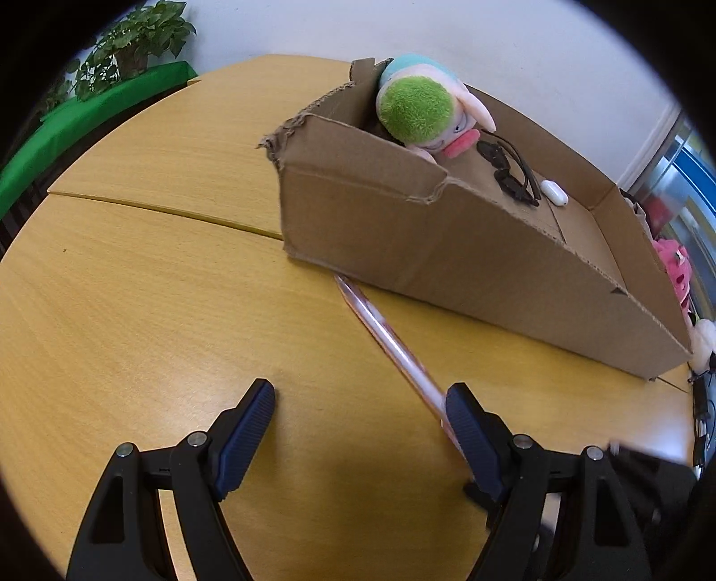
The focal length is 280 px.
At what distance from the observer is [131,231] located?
152 millimetres

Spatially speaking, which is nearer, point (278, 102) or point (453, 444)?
point (453, 444)

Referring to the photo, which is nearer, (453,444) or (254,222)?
(453,444)

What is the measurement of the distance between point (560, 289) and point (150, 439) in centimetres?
23.5

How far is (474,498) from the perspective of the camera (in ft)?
0.375

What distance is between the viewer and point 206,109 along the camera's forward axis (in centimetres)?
26.5

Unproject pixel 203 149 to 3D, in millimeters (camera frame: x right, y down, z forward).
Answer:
(-158, -163, 213)

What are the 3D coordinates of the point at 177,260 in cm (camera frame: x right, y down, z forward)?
(-11.9, -3.2, 15.0)

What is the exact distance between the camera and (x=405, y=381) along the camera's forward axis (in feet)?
0.470

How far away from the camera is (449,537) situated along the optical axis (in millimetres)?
103

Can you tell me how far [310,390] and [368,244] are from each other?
7.9 cm

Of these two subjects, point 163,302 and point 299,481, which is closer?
point 299,481

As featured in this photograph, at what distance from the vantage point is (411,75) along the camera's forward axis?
0.177m

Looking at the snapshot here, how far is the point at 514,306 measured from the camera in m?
0.150

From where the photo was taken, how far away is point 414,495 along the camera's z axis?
113mm

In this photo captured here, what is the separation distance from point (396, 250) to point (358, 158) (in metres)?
0.052

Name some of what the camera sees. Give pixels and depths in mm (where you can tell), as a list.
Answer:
- potted plant [134,40]
- small white case [555,192]: 290 mm
- pink pen [384,344]: 149 mm
- wooden counter [134,291]: 133 mm
- plush toy [425,116]: 179 mm
- cardboard box [447,259]: 131 mm

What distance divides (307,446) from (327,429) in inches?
0.53
